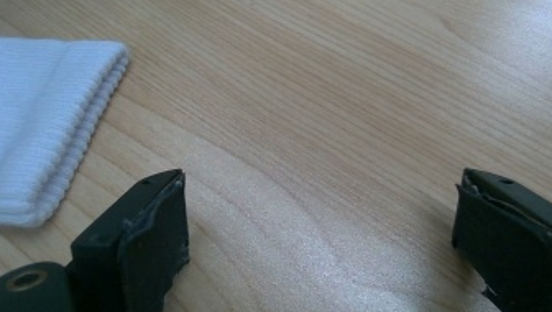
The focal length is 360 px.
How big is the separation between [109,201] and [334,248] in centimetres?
7.0

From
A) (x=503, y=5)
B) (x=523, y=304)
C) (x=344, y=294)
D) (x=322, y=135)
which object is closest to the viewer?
(x=523, y=304)

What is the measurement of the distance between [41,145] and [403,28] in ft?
0.445

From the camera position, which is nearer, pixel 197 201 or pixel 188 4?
pixel 197 201

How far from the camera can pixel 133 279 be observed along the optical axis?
0.209ft

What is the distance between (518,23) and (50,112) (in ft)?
0.584

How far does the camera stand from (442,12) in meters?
0.148

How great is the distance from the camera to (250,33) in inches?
5.71

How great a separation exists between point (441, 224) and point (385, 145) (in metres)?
0.031

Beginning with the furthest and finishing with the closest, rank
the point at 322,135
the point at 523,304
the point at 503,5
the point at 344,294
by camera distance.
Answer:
the point at 503,5
the point at 322,135
the point at 344,294
the point at 523,304

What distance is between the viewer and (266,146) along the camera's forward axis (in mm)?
119

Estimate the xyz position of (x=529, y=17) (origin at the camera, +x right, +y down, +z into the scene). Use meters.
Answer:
(0.105, -0.057, 0.145)

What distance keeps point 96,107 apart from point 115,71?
16 millimetres

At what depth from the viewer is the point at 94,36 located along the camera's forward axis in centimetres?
14.7

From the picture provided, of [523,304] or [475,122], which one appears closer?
[523,304]

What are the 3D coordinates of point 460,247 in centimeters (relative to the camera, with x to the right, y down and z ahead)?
(5.1, 2.5, 9.5)

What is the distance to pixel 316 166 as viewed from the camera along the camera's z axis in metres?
0.114

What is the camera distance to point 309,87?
0.428 ft

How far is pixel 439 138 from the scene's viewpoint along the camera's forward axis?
0.118 meters

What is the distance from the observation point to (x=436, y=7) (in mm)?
150

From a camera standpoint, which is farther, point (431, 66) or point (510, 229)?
point (431, 66)

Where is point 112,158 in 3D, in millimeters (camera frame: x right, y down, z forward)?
(-53, 1, 119)

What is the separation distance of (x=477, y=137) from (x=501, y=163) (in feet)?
0.038
